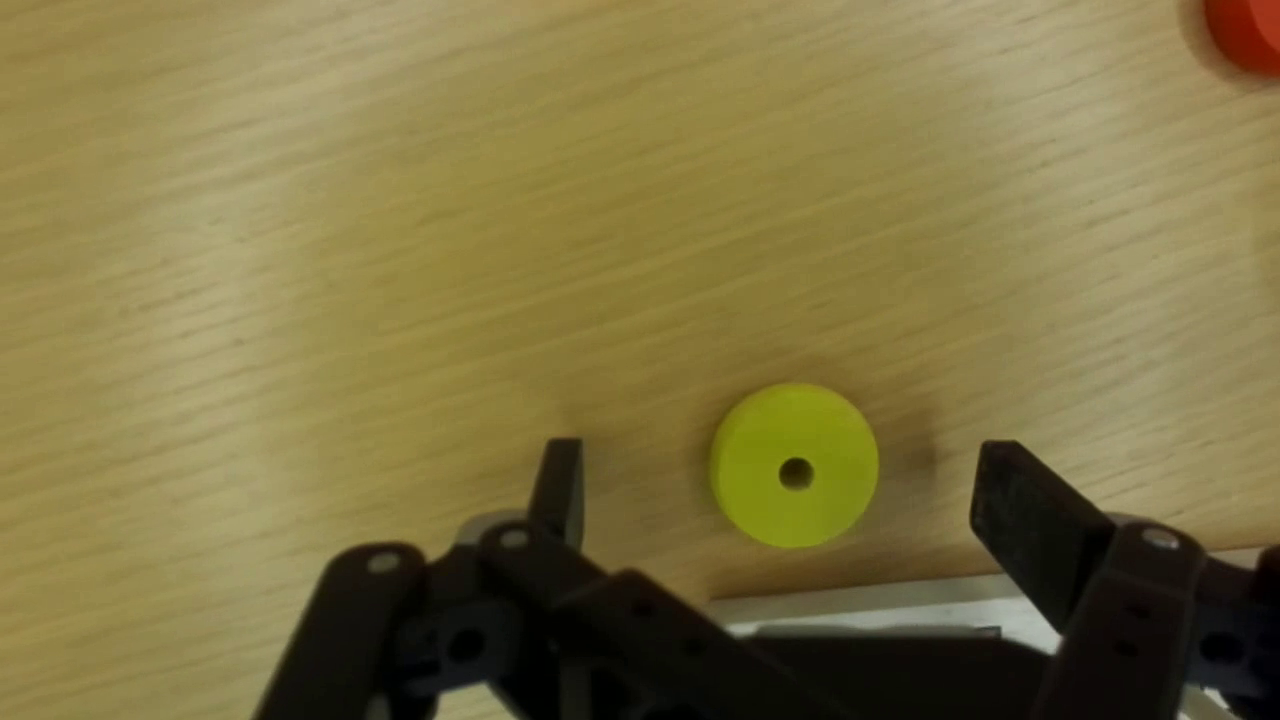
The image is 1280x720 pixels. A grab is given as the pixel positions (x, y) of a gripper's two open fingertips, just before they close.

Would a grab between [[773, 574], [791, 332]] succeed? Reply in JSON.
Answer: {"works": true}

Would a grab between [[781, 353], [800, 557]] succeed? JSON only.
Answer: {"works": true}

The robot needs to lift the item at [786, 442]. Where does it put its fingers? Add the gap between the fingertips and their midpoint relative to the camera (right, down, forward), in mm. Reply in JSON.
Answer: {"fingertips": [[681, 531], [897, 384]], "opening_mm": 59, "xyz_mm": [32, 21, 165]}

